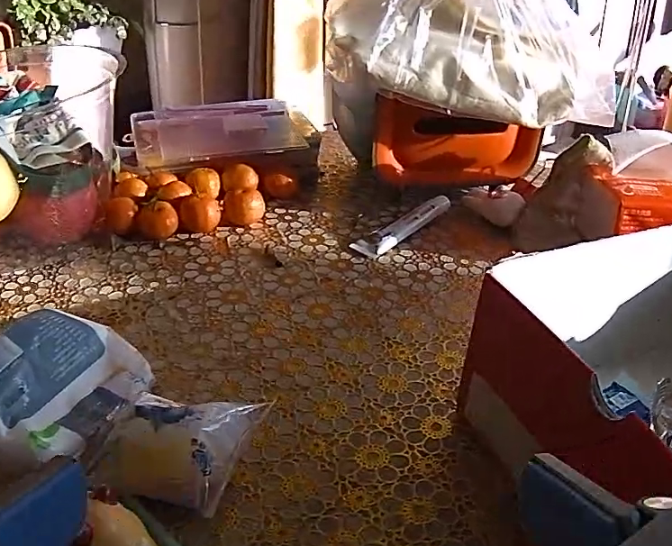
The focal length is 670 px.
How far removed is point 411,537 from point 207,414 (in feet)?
0.43

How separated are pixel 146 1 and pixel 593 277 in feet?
5.35

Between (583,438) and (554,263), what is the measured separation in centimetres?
11.8

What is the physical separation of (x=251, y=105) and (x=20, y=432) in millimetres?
480

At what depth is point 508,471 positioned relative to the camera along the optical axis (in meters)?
0.39

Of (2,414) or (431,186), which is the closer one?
(2,414)

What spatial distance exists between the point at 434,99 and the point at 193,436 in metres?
0.37

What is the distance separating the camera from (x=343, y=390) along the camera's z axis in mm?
444

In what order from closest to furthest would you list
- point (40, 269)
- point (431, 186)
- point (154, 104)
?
1. point (40, 269)
2. point (431, 186)
3. point (154, 104)

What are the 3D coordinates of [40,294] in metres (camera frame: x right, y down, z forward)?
(-0.241, 0.016, 0.515)

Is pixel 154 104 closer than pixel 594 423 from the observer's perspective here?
No

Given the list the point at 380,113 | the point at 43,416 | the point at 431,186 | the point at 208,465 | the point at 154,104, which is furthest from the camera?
the point at 154,104

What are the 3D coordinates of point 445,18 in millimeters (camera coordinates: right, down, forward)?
(98, -226, 564)

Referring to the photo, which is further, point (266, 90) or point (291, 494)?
point (266, 90)

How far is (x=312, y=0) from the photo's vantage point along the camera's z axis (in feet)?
5.26

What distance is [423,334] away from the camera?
497mm

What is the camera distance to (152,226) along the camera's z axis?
1.911 ft

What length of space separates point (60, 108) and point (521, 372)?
422 millimetres

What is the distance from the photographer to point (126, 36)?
1721mm

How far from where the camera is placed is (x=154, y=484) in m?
0.34

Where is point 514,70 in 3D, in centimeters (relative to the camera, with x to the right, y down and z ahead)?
(16.5, -18.6, 58.5)

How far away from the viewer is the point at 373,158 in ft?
2.09

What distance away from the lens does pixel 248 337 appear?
486 millimetres
